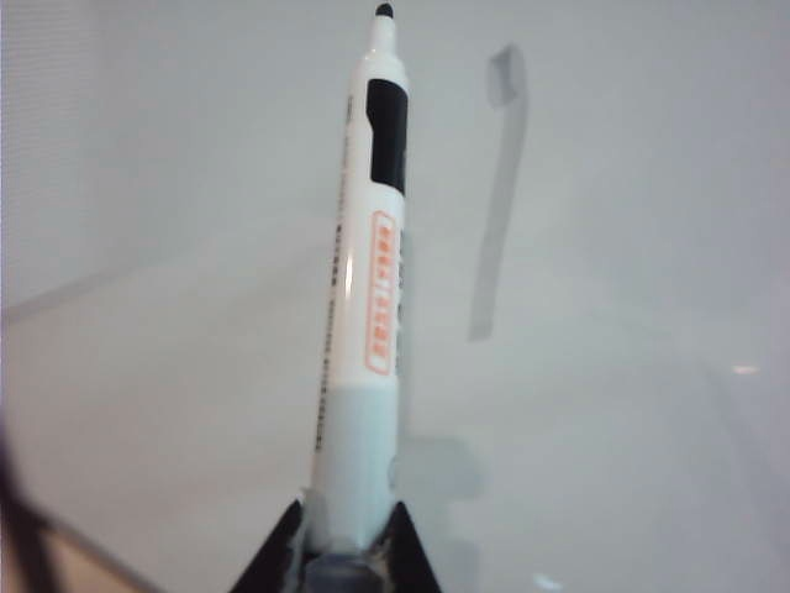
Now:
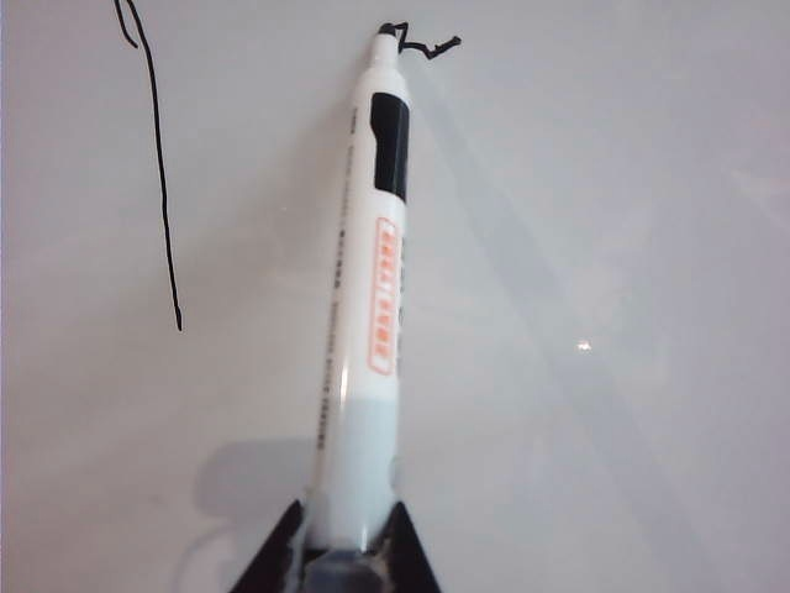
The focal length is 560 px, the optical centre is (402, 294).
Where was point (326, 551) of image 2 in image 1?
on the gripper
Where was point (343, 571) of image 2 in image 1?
on the gripper
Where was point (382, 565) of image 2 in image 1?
on the gripper
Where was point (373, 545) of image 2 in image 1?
on the gripper
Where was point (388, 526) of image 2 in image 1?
on the gripper
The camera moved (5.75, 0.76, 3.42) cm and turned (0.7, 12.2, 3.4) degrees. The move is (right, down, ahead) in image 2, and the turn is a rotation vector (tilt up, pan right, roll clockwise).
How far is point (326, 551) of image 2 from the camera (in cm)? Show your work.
In image 1: it moves with the camera, so can't triangulate
Depth: about 8.2 cm
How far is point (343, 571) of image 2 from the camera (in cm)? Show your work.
In image 1: it moves with the camera, so can't triangulate
Depth: about 7.9 cm
